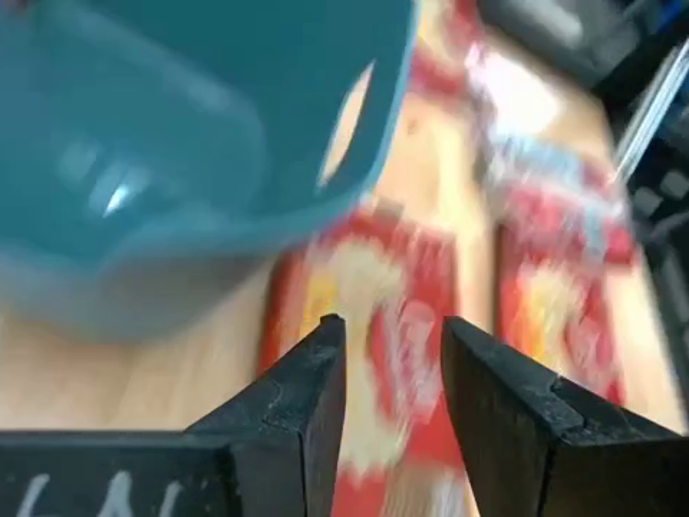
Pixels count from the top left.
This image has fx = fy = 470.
From the lens, the surface at column 514, row 332 is about 11 inches away.
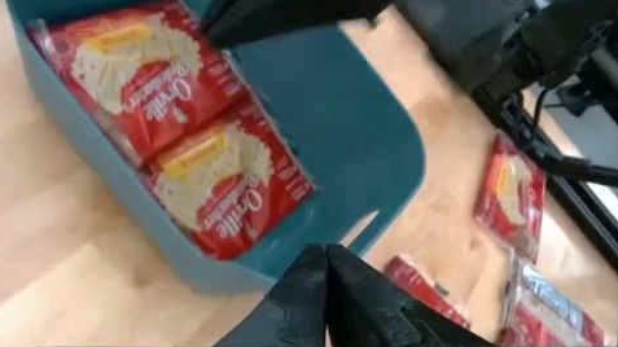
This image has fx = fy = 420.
From the lens, the surface at column 307, row 132 is about 15 inches away.
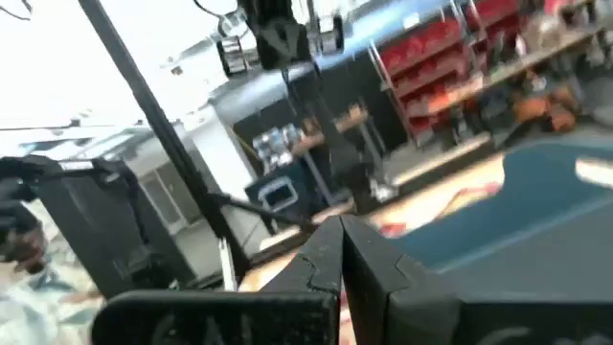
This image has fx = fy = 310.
From the lens, the surface at column 41, row 74 is about 125 inches away.
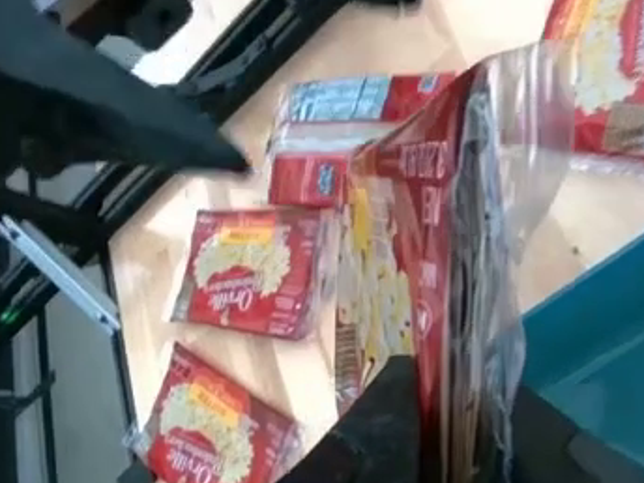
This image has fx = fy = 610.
From the lens, the surface at column 476, row 470 is about 3 inches away.
